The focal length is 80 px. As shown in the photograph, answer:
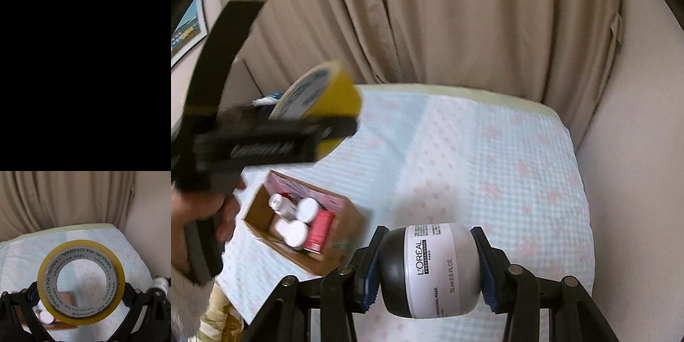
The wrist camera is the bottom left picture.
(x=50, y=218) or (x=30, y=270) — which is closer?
(x=30, y=270)

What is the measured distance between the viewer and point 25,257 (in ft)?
1.573

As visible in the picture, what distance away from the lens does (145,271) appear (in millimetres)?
454

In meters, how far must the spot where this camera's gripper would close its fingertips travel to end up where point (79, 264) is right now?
0.354

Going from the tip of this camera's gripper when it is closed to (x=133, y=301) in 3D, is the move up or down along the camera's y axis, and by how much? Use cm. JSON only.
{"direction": "down", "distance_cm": 1.8}

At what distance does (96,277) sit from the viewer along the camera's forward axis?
43.9cm

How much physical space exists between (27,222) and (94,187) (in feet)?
2.114

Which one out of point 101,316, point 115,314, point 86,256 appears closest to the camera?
point 101,316

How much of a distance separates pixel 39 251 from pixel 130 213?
2.969 feet

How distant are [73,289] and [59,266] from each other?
13.30 inches

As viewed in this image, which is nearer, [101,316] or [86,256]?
[101,316]

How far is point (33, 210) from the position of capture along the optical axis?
497 millimetres

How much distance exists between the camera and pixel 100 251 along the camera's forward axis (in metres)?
0.091

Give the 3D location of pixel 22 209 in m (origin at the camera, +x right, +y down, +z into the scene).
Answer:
(-0.509, -0.384, 0.423)

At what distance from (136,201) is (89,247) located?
31.25 inches

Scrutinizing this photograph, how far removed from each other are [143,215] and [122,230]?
0.333 metres

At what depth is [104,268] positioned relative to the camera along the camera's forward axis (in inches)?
3.78

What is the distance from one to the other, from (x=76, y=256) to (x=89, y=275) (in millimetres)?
362

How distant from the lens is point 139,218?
1.818 feet

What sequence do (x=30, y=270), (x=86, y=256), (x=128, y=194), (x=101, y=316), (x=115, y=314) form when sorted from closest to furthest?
1. (x=101, y=316)
2. (x=86, y=256)
3. (x=115, y=314)
4. (x=30, y=270)
5. (x=128, y=194)

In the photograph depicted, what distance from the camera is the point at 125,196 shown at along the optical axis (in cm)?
53.4

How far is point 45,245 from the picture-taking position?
56.2cm

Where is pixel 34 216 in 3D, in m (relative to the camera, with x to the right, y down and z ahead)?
(-0.446, -0.349, 0.541)

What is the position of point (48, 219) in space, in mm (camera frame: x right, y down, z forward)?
(-341, -342, 633)

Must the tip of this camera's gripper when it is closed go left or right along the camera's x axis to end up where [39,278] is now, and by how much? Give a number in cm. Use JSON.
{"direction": "left", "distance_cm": 4.3}

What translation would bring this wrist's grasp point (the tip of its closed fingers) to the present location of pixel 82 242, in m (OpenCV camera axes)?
(0.003, -0.047, -0.038)

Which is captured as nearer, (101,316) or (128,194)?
(101,316)
